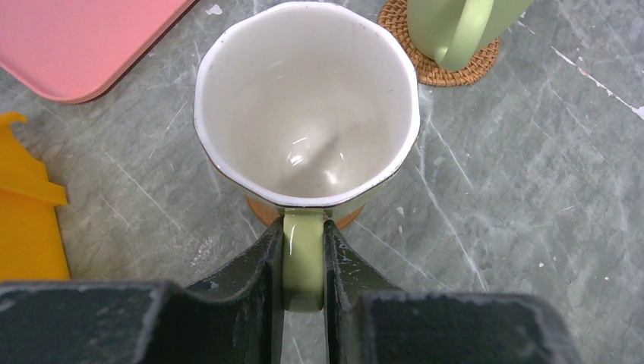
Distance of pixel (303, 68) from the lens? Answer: Roughly 14.9cm
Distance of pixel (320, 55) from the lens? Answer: Roughly 14.4cm
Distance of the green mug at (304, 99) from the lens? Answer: Roughly 16.4cm
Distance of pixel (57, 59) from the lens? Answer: Roughly 25.3cm
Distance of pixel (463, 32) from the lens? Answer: Roughly 16.5cm
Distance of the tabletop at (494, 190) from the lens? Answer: Roughly 23.6cm
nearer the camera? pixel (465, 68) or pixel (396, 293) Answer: Pixel (396, 293)
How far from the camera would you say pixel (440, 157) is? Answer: Roughly 24.1cm
